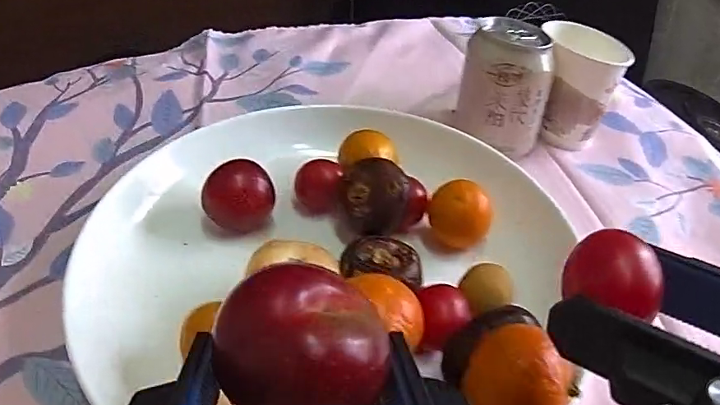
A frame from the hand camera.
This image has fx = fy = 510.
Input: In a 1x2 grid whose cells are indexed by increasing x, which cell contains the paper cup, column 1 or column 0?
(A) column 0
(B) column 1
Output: (B) column 1
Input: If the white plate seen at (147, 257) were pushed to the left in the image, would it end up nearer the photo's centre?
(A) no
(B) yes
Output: (A) no
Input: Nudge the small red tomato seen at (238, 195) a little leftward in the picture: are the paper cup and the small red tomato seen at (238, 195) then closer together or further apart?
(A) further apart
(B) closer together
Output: (A) further apart
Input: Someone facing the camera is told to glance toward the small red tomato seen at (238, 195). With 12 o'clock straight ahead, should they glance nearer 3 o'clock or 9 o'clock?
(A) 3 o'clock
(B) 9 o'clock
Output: (A) 3 o'clock
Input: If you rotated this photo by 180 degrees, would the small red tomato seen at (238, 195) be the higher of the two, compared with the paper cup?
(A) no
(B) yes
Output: (B) yes
